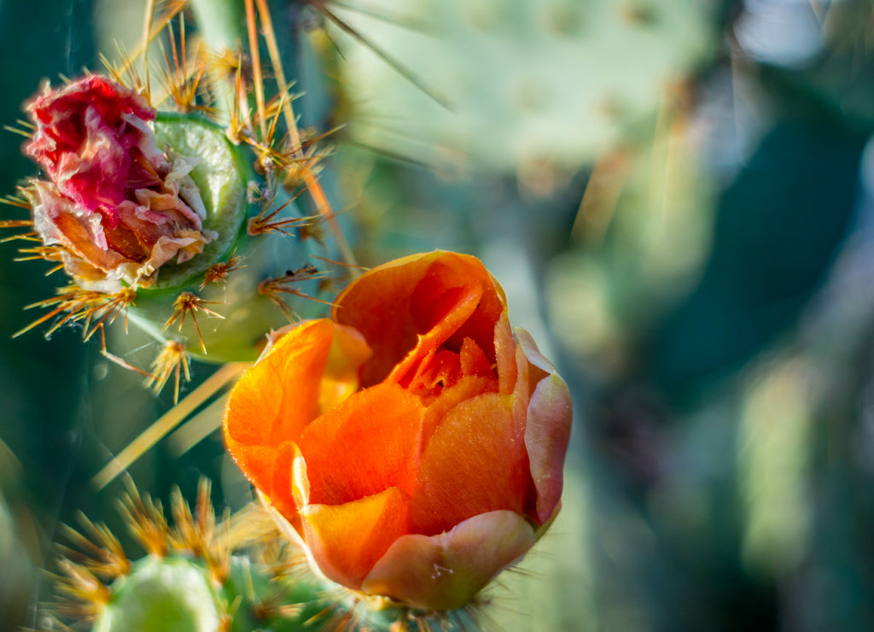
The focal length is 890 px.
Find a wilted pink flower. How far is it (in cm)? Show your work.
Location: (111, 185)
Opposite edges: (62, 87), (153, 277)
Span in the image = sqrt((153 - 62)**2 + (277 - 87)**2) = 211 px
Real span ~ 3.0 cm
Depth = focal length * real span / span in the image = 890 * 3.0 / 211 = 12.7 cm
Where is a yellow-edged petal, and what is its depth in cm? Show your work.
Location: (450, 560)
Opposite edges: (364, 592), (533, 530)
Span in the image = sqrt((533 - 364)**2 + (592 - 530)**2) = 180 px
Real span ~ 2.6 cm
Depth = focal length * real span / span in the image = 890 * 2.6 / 180 = 12.9 cm
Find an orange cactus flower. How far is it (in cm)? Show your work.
Location: (408, 433)
Opposite edges: (382, 267), (437, 608)
Span in the image = sqrt((437 - 382)**2 + (608 - 267)**2) = 345 px
Real span ~ 5.2 cm
Depth = focal length * real span / span in the image = 890 * 5.2 / 345 = 13.4 cm
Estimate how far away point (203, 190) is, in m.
0.135
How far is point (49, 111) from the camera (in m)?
0.120
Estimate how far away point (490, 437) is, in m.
0.129
